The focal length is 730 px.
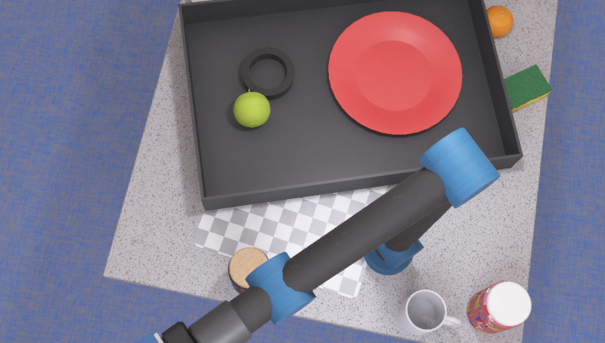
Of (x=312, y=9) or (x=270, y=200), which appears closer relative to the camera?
(x=270, y=200)

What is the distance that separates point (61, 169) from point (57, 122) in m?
0.14

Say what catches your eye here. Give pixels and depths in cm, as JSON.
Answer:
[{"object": "plate", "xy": [395, 73], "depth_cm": 147.3}, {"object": "sponge", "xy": [526, 87], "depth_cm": 144.8}, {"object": "jar", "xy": [499, 308], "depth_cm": 121.2}]

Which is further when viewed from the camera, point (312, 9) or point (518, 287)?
point (312, 9)

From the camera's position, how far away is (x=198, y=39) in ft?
4.87

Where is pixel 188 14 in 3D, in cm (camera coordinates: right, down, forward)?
(-22.7, -31.2, 146.0)

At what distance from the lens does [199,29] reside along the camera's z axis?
1491 millimetres

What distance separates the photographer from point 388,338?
1954 mm

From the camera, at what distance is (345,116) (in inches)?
56.93

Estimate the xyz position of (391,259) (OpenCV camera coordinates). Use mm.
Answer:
(152, 151, 1252)

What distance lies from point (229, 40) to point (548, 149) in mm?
1097

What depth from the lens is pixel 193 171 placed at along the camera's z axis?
4.613ft

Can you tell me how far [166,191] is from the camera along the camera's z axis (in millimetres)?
1393

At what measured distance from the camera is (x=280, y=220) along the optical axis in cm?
138.3

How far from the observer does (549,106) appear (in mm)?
2171

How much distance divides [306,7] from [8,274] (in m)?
1.11

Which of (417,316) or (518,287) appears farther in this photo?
(417,316)

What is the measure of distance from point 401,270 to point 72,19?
4.525ft
